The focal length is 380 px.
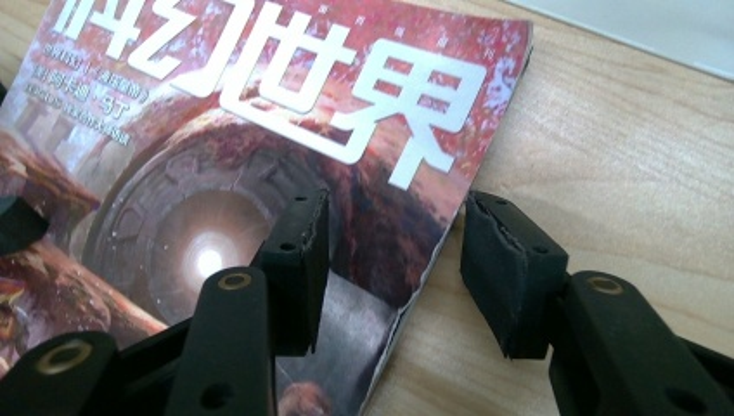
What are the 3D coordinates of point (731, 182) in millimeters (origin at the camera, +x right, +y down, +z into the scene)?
(99, -7, 101)

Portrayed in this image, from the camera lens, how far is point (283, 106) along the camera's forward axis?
111mm

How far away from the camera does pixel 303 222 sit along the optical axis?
0.272ft

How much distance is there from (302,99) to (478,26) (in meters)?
0.052

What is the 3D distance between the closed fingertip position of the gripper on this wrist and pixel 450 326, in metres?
0.034

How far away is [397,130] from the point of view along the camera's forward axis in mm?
99

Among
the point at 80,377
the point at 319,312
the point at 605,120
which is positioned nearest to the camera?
the point at 80,377

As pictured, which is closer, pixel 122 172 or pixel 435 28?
pixel 435 28

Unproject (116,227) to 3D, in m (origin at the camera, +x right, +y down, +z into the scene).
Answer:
(-0.084, 0.007, 0.125)

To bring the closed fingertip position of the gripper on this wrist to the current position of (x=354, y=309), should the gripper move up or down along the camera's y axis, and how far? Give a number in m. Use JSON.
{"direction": "down", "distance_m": 0.020}

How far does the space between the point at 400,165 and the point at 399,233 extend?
1.7 centimetres

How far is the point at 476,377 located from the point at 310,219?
7.0cm

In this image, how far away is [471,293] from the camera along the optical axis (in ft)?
0.297

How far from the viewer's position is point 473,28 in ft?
0.318

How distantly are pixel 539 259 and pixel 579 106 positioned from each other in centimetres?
6.6

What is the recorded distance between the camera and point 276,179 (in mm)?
109

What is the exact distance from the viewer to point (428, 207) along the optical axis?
0.310 feet

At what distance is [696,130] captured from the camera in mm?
104

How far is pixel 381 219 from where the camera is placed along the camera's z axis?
97 millimetres

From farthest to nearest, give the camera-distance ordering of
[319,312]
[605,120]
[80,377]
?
[605,120] > [319,312] > [80,377]

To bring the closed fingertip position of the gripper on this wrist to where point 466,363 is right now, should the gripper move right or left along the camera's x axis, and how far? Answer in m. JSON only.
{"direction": "right", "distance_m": 0.021}

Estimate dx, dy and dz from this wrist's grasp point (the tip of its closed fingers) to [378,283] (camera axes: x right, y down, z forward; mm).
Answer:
(-6, 13, -16)

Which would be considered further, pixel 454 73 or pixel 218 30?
pixel 218 30

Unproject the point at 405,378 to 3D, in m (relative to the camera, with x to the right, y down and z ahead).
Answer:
(0.012, 0.052, 0.115)

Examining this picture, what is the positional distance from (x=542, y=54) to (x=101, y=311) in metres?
0.162

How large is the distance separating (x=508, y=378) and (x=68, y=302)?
0.475 feet

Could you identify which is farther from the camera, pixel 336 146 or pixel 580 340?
pixel 336 146
